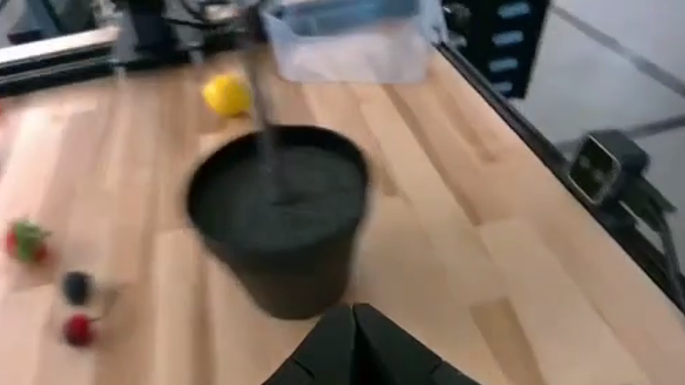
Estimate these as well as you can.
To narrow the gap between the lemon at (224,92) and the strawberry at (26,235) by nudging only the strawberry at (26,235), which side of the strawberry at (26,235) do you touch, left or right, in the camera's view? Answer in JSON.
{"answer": "left"}
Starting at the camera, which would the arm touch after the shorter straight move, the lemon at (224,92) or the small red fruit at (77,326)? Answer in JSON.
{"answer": "the small red fruit"}
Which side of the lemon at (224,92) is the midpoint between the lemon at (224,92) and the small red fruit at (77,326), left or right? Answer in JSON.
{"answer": "left"}
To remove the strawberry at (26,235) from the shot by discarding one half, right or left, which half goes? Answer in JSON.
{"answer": "left"}
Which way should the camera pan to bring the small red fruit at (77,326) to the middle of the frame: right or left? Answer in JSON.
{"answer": "left"}
